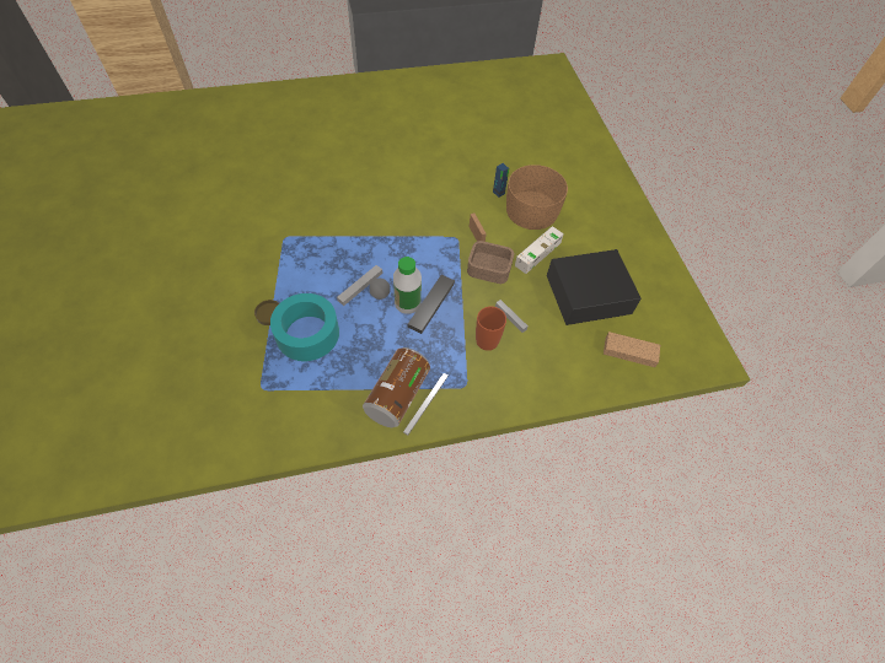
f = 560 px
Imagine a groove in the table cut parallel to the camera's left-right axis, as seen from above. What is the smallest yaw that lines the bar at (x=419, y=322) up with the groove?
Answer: 62 degrees
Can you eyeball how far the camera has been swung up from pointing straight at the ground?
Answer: 32 degrees
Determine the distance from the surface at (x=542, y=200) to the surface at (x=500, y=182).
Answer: 4.1 in
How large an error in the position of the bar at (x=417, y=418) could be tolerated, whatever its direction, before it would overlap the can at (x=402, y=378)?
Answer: 0.6 in
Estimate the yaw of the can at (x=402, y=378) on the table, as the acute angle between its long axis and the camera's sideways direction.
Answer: 64 degrees
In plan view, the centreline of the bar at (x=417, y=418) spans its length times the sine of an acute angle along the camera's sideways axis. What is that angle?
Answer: 28 degrees
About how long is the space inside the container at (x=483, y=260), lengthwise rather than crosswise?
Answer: 2.8 in
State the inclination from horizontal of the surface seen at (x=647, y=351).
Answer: 2 degrees
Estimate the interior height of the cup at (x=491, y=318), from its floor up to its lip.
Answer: 2.8 in
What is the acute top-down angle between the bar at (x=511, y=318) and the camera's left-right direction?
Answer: 51 degrees
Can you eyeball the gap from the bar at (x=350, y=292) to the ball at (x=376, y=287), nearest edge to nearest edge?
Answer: 0.5 in
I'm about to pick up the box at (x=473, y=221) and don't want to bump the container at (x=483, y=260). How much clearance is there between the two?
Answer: 0.4 in
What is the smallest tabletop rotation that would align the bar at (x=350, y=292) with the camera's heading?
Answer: 37 degrees
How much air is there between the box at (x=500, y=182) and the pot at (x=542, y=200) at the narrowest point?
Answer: 0.5 in
